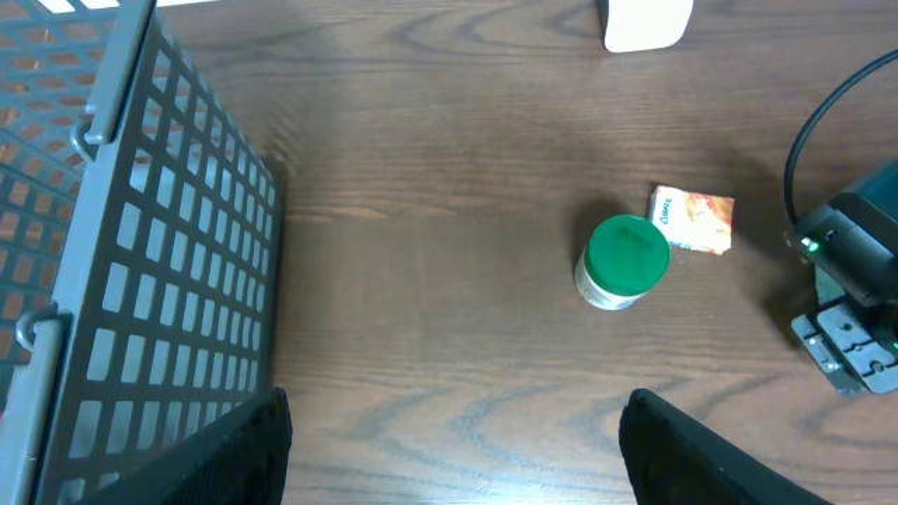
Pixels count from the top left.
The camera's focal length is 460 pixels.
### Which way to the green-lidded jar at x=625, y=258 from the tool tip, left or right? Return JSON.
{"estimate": "right"}

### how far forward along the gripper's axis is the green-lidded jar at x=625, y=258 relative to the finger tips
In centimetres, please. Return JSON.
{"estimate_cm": 26.1}

